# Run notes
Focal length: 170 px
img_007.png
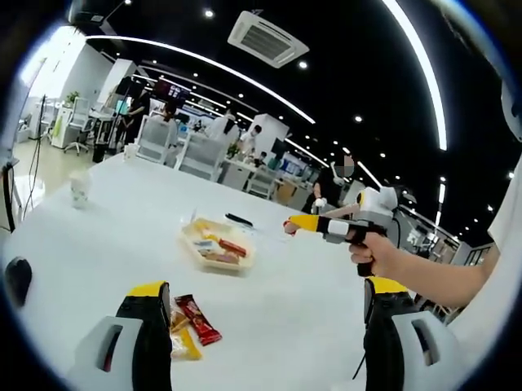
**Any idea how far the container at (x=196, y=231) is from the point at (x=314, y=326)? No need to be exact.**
40 centimetres.

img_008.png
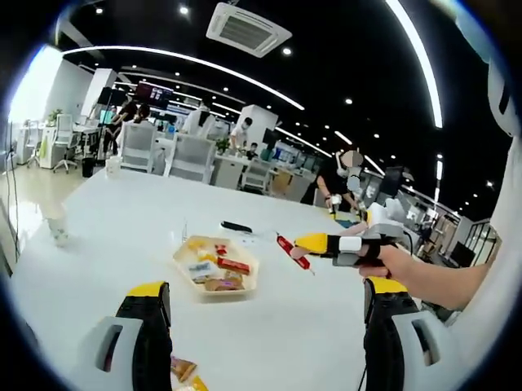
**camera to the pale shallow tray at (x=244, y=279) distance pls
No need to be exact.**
38 centimetres.

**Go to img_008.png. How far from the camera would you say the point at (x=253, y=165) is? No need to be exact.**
307 centimetres.

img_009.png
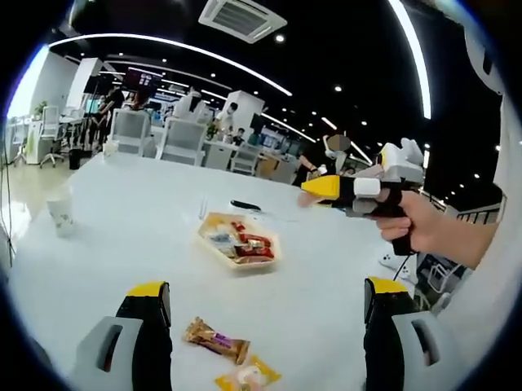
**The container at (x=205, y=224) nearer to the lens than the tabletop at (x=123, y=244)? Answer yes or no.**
No.

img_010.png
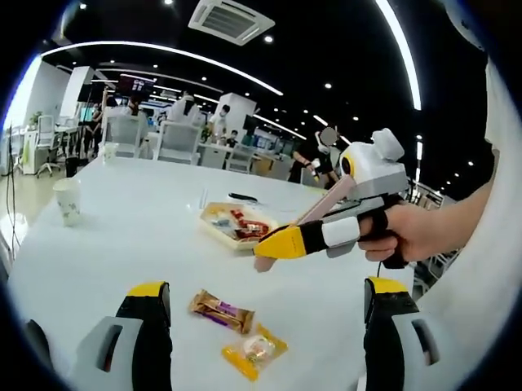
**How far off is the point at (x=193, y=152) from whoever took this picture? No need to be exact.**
170 centimetres.

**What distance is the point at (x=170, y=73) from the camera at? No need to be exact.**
364 centimetres.

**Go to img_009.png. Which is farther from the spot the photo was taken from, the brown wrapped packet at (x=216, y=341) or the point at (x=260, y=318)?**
The point at (x=260, y=318).

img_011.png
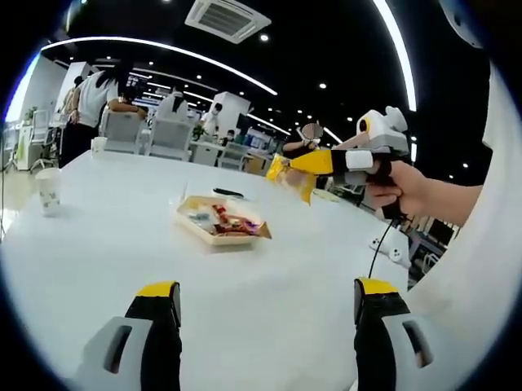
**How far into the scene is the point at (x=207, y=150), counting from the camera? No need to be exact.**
268 centimetres.

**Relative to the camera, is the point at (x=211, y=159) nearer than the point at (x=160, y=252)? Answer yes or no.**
No.

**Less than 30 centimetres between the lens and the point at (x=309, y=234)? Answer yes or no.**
No.

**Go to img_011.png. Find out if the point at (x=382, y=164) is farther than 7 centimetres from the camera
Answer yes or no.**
Yes.

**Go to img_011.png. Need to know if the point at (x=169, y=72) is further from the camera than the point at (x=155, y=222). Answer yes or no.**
Yes.

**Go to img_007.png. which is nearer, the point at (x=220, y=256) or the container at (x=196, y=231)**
The point at (x=220, y=256).

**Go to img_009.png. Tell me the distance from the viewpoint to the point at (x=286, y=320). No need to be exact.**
24 centimetres.

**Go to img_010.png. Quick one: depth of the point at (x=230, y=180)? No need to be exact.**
90 centimetres.

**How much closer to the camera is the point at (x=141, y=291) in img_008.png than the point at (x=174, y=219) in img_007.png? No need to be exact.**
41 centimetres.

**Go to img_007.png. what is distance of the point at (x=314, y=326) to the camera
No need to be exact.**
31 centimetres.

